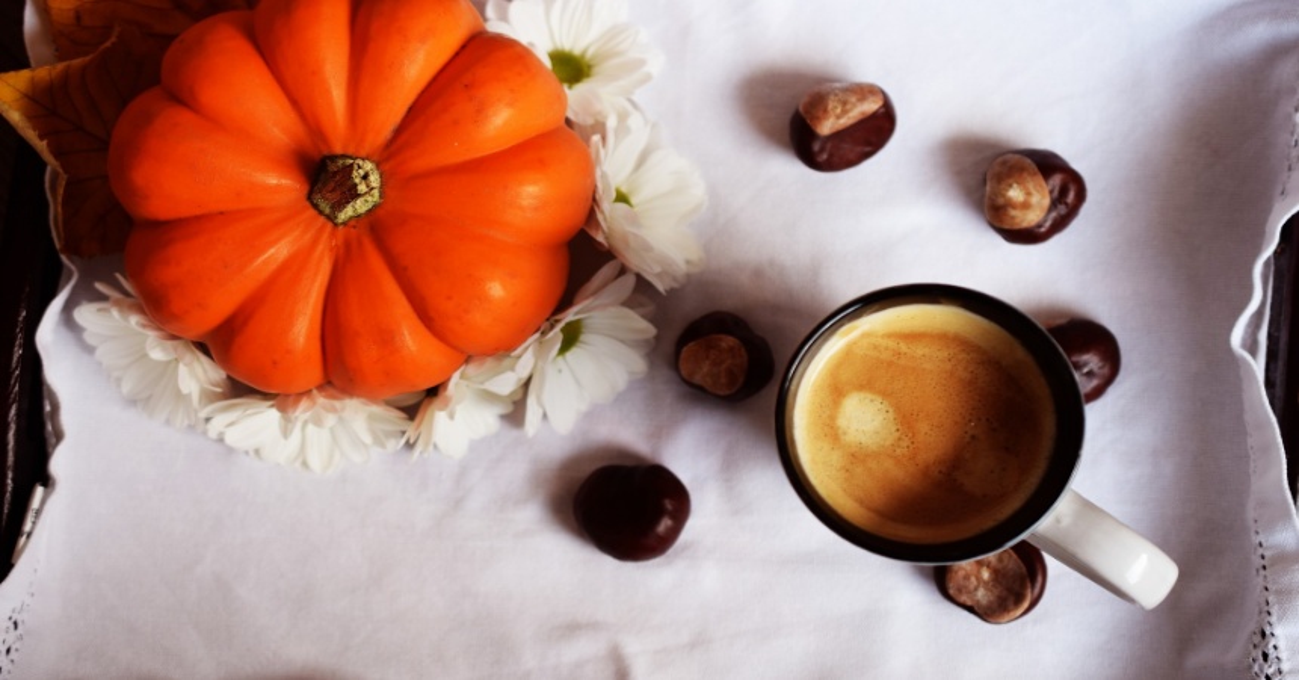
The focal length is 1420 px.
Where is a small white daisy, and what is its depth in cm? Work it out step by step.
Location: (307, 428)
Endpoints: (207, 423), (405, 431)
Span in pixels = √((405 - 207)² + (431 - 423)²) = 198 px
Real span ≈ 5.4 cm
Distance = focal length · real span / span in pixels = 1420 · 5.4 / 198 = 38.7 cm
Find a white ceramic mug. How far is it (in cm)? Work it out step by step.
Location: (1042, 499)
Endpoints: (807, 339), (1172, 584)
Span in pixels = √((1172 - 807)² + (584 - 339)²) = 440 px
Real span ≈ 10.9 cm
Distance = focal length · real span / span in pixels = 1420 · 10.9 / 440 = 35.2 cm
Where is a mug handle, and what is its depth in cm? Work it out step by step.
Location: (1106, 550)
Endpoints: (1047, 516), (1171, 590)
Span in pixels = √((1171 - 1047)² + (590 - 516)²) = 144 px
Real span ≈ 3.5 cm
Distance = focal length · real span / span in pixels = 1420 · 3.5 / 144 = 34.5 cm
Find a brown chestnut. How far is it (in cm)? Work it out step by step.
Location: (632, 510)
Endpoints: (573, 508), (689, 513)
Span in pixels = √((689 - 573)² + (513 - 508)²) = 116 px
Real span ≈ 3.2 cm
Distance = focal length · real span / span in pixels = 1420 · 3.2 / 116 = 39.2 cm
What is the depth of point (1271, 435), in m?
0.386
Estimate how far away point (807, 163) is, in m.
0.401
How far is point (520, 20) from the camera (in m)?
0.379
